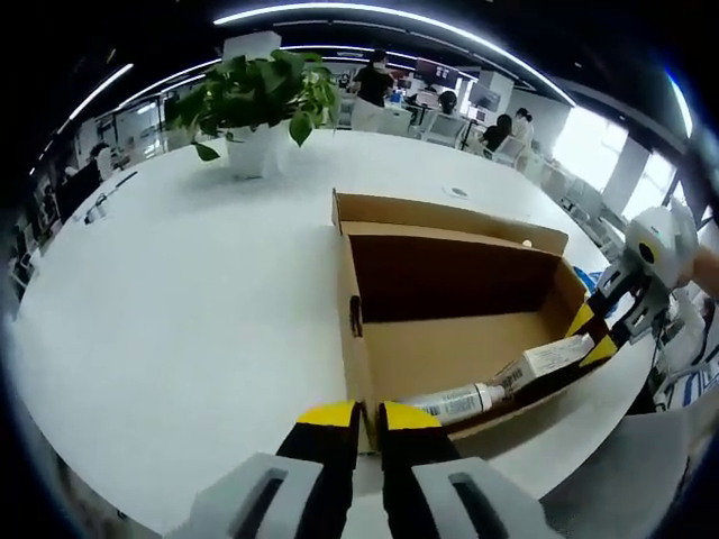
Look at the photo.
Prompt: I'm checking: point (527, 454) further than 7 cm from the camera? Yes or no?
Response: yes

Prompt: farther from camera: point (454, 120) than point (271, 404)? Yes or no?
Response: yes

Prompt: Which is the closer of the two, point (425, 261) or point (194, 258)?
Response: point (425, 261)

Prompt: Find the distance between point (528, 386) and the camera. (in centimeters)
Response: around 16.3 cm

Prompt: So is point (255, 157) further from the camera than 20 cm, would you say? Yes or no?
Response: yes

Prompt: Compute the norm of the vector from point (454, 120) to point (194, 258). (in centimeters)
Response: around 267.9 cm

